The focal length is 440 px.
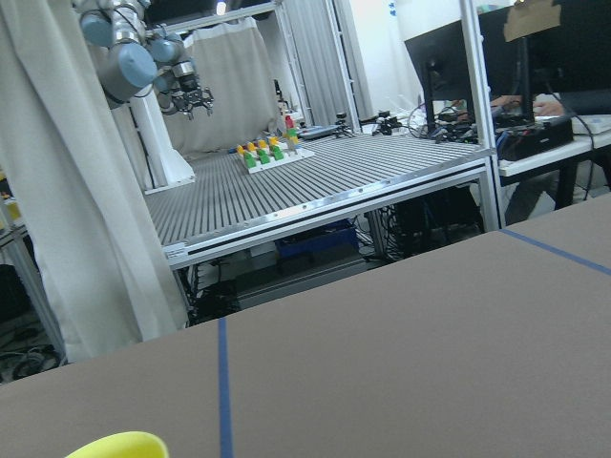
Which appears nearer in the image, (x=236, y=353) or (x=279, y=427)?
(x=279, y=427)

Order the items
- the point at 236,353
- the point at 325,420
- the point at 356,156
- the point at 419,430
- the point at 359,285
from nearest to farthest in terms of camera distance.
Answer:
the point at 419,430
the point at 325,420
the point at 236,353
the point at 359,285
the point at 356,156

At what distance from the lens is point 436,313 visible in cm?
46.1

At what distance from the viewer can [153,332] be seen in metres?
1.062

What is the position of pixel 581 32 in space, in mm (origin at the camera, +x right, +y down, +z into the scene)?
(848, -612, 1356)

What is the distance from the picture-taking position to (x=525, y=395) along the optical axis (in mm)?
324

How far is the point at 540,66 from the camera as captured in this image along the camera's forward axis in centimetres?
152.8

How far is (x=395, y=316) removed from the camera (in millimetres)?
475

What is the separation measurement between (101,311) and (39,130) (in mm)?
438

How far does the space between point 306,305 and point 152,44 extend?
1.382 meters

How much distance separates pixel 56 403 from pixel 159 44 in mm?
1420

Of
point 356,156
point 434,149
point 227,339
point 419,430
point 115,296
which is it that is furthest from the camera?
point 356,156

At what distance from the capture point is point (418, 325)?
1.465 ft

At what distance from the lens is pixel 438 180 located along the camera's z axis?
1.223 meters

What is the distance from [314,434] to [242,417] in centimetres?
7.3

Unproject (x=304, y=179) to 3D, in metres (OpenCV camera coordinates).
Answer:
(-0.007, -0.174, 1.489)

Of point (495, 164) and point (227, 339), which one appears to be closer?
point (227, 339)

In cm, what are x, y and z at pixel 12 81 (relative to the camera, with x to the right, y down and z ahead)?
(-61.4, -31.5, 92.6)

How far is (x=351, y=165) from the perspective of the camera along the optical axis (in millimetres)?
1520

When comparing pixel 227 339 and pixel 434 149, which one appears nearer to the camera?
pixel 227 339

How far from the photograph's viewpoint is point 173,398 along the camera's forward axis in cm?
43.1

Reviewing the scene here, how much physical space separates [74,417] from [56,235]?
0.685 metres

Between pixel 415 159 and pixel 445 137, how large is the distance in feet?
0.813
